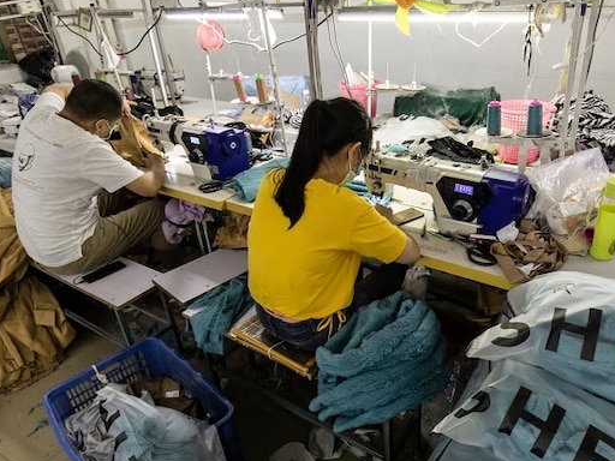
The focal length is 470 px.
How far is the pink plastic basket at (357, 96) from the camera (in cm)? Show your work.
Opposite edges: (339, 82), (376, 110)
Real size across the view ≈ 30.1 cm
Apparent size = √((376 − 339)² + (110 − 82)²) = 46 px
Depth = focal length × real size / apparent size = 470 × 30.1 / 46 = 307.5 cm
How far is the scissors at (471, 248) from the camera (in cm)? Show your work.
Opposite edges: (438, 235), (493, 243)
Real size across the view ≈ 21.3 cm
Apparent size = √((493 − 438)² + (243 − 235)²) = 56 px
Depth = focal length × real size / apparent size = 470 × 21.3 / 56 = 178.8 cm
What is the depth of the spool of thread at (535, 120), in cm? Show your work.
Opposite edges: (536, 100), (534, 137)
Real size across the view ≈ 14.6 cm
Apparent size = √((536 − 534)² + (137 − 100)²) = 37 px
Depth = focal length × real size / apparent size = 470 × 14.6 / 37 = 185.5 cm
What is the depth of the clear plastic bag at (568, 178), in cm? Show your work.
Opposite edges: (531, 208), (610, 173)
Real size across the view ≈ 33.6 cm
Apparent size = √((610 − 531)² + (208 − 173)²) = 86 px
Depth = focal length × real size / apparent size = 470 × 33.6 / 86 = 183.6 cm
